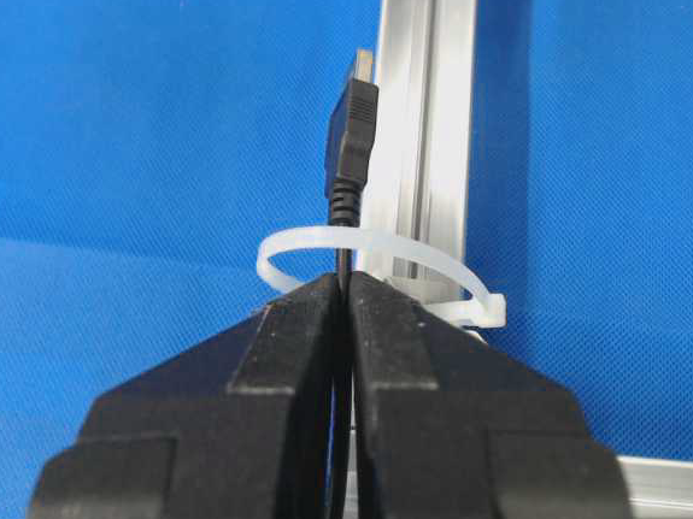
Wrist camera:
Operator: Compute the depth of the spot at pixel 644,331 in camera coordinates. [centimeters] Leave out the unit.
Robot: 22.8
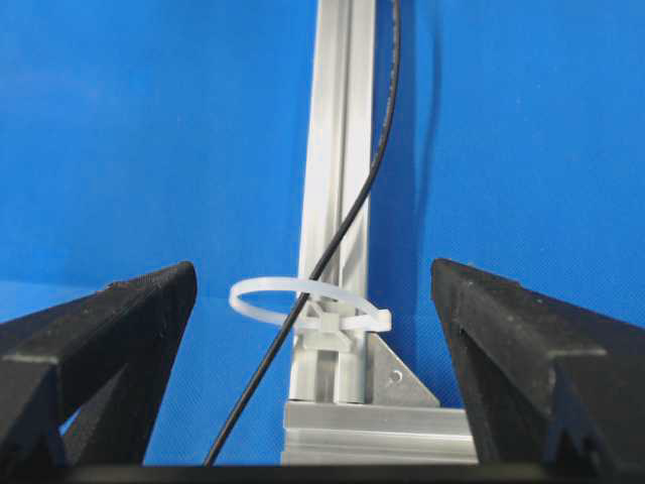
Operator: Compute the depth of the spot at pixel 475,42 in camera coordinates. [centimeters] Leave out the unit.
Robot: 35.7
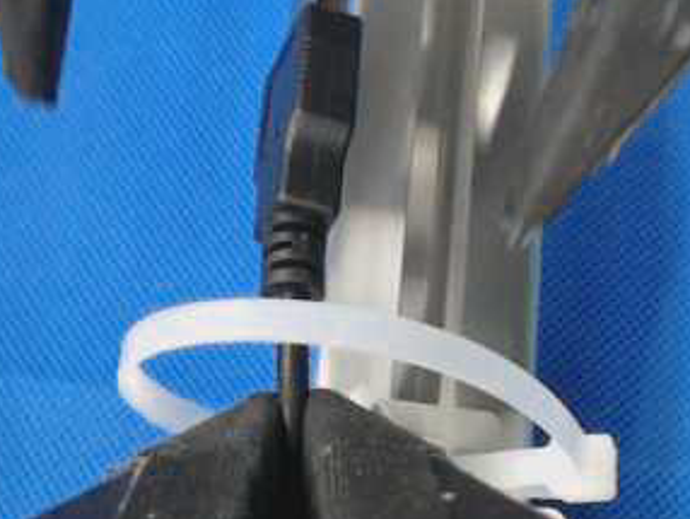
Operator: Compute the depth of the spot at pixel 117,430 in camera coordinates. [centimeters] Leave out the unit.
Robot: 23.5
